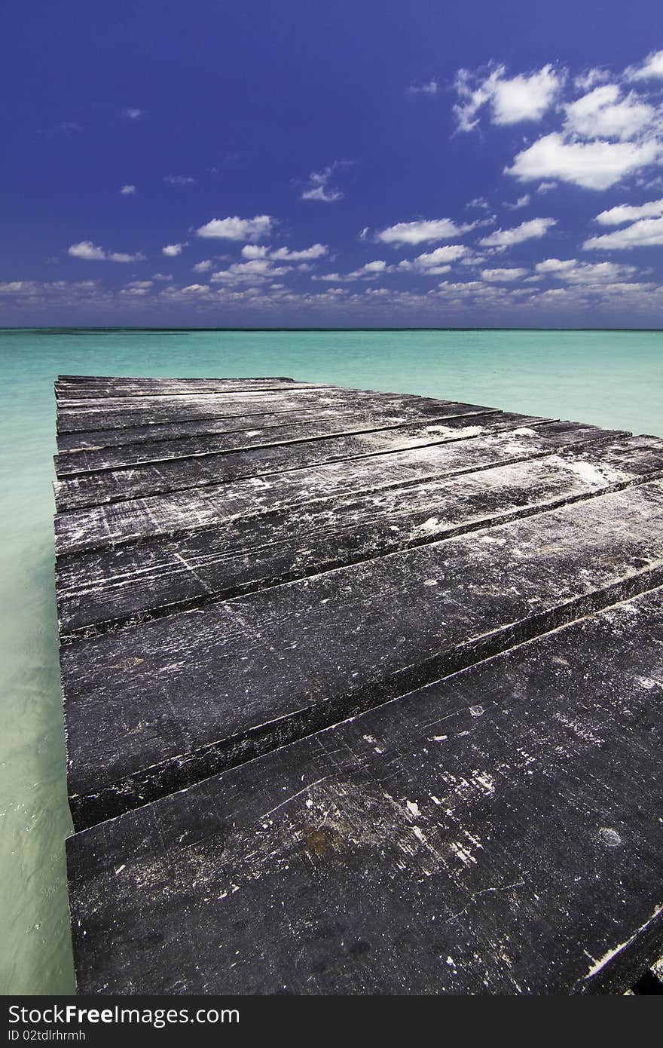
Q1. Report the depth value at the weathered wooden plank seen at 314,483.
A1. 1.619 m.

Q2. Report the depth value at the point at 231,815.
A2. 0.703 m.

Q3. Report the depth value at the point at 150,825.
A3. 0.695 m.

Q4. Report the depth value at the point at 242,808.
A4. 0.709 m.

